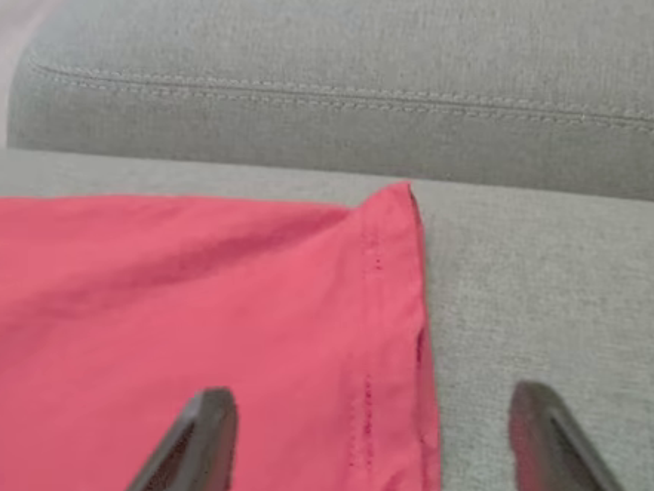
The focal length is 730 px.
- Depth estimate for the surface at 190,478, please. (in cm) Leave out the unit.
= 8.9
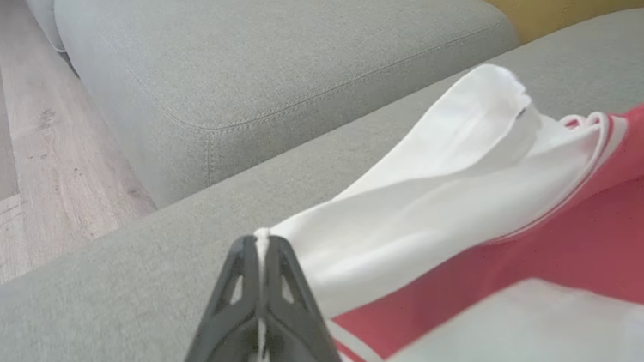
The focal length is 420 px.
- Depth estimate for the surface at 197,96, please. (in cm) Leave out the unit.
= 49.5
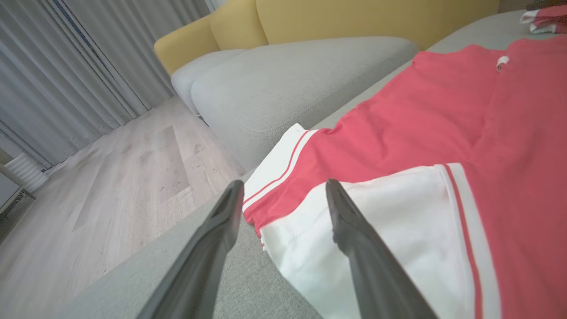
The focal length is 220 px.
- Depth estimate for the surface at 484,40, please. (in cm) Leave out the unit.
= 34.0
